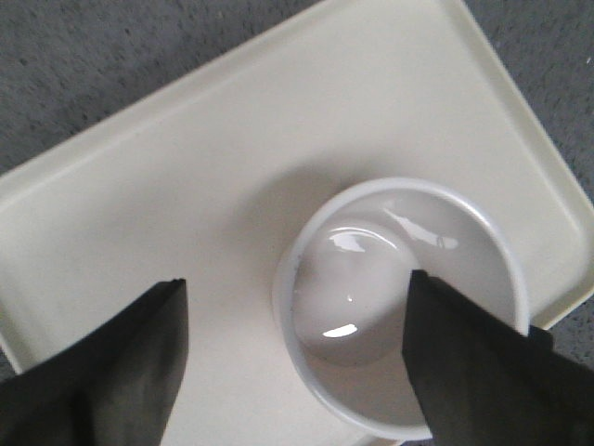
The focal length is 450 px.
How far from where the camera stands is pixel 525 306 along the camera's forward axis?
0.174 m

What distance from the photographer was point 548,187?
0.272 metres

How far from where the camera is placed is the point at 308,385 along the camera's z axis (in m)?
0.159

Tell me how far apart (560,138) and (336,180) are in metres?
0.142

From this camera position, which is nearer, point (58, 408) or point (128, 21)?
point (58, 408)

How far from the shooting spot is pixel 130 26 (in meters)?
0.250

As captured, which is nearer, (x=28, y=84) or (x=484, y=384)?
(x=484, y=384)

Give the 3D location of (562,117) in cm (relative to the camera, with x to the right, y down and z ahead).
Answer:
(16.2, -5.2, 28.1)

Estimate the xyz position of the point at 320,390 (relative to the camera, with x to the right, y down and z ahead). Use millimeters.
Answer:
(8, 66, 160)

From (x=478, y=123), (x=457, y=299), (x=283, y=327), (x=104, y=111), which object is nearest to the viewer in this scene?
(x=457, y=299)

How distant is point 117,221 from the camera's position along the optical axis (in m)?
0.235

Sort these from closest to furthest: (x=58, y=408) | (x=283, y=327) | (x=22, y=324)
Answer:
(x=58, y=408) < (x=283, y=327) < (x=22, y=324)

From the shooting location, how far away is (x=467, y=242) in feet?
0.627

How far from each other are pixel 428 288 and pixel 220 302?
15.3cm

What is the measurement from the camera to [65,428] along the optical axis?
0.212 feet

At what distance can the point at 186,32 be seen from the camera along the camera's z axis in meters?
0.254

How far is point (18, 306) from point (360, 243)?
17.6 centimetres

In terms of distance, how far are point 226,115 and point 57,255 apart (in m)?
0.112

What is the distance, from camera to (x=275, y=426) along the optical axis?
0.766 ft

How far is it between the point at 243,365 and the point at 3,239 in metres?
0.135

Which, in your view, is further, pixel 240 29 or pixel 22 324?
pixel 240 29

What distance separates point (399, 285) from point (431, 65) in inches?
5.13

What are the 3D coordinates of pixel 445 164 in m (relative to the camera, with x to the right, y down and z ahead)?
(0.086, -0.022, 0.265)
